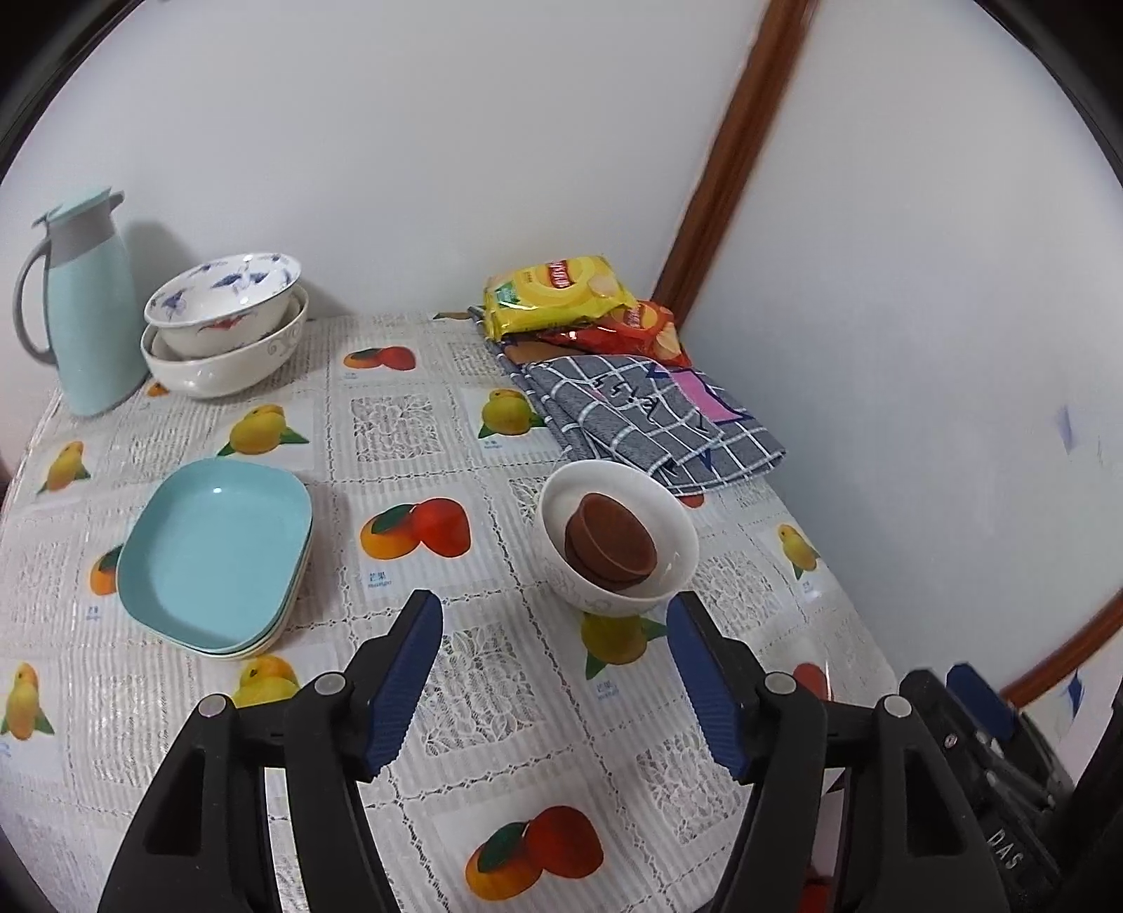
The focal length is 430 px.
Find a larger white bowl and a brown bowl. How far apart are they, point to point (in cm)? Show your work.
Larger white bowl: at (223, 357), depth ≈ 27.9 cm
Brown bowl: at (609, 541), depth ≈ 29.5 cm
Difference across the image ≈ 35.6 cm
Depth difference = 29.5 - 27.9 = 1.6 cm
Distance = √(difference across the image² + depth difference²) = √(35.6² + 1.6²) = 35.6 cm
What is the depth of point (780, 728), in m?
0.061
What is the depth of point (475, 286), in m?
0.565
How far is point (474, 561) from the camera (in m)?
0.310
